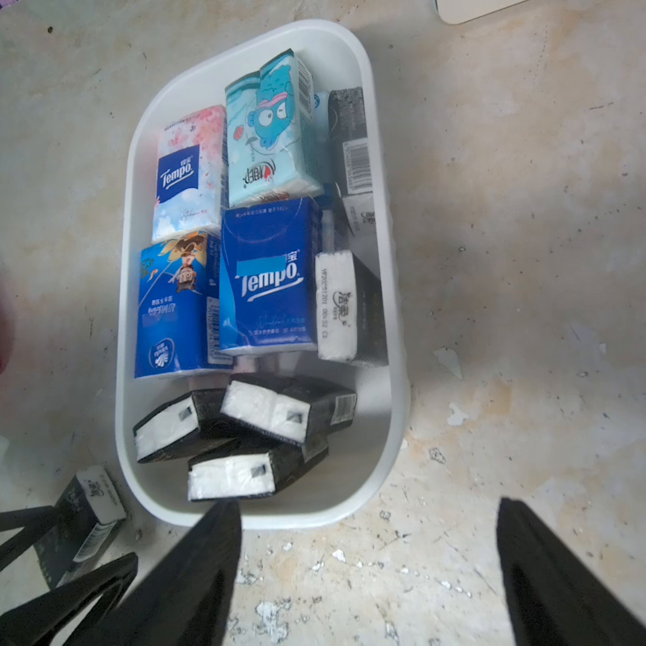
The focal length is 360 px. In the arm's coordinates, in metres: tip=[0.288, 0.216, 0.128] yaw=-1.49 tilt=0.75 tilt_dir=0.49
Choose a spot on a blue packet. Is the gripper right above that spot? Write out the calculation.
Blue packet: pixel (177, 310)
Spot straight below the gripper: (427, 457)
Offset right in the picture ≈ -0.121 m
Offset up in the picture ≈ 0.072 m
Picture right, in the arm's axes = (cos(yaw), sin(yaw)) = (cos(-1.49), sin(-1.49)) = (0.081, -0.997)
Picture up, in the arm's axes = (-sin(yaw), cos(yaw)) = (0.997, 0.081)
Move = offset right * picture right + offset up * picture up = -0.121 * (0.081, -0.997) + 0.072 * (0.997, 0.081) = (0.062, 0.126) m
Target = tip + move = (0.288, 0.216) + (0.062, 0.126) = (0.350, 0.342) m
Distance to move = sqrt(0.062^2 + 0.126^2) = 0.140 m
Lined up (within 0.02 m)? 0.140 >= 0.02, so no
